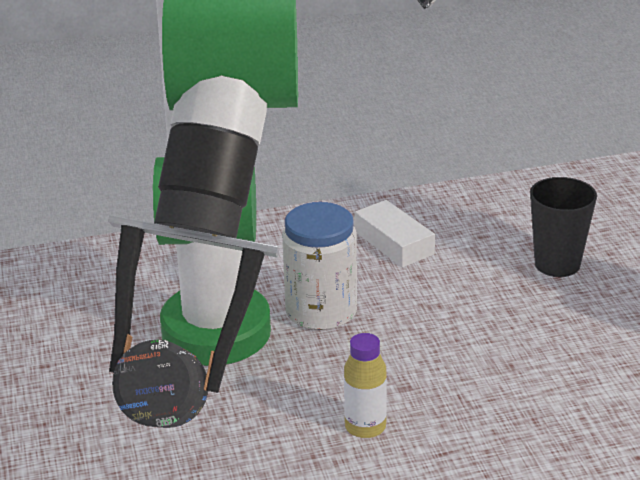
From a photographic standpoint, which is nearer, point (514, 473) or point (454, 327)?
point (514, 473)

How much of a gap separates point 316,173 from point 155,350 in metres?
2.257

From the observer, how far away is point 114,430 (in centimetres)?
144.1

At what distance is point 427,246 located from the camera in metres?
1.691

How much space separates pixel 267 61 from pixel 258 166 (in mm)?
2241

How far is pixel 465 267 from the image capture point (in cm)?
168.0

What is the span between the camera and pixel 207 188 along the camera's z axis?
1060mm

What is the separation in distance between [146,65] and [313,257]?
2.365 m

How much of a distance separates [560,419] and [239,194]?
20.79 inches

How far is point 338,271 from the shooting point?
1536mm

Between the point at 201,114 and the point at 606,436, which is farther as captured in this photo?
the point at 606,436

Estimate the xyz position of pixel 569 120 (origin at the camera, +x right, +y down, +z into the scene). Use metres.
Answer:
(0.622, -0.298, 3.464)

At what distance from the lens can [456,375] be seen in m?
1.505

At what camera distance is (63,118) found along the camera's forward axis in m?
3.534

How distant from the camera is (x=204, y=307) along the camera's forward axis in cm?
151.4

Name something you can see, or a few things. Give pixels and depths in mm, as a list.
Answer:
- cup (561, 223): 1606 mm

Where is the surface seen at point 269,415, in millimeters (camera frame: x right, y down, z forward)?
(-53, 184, 1456)

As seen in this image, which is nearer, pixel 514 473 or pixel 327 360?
pixel 514 473
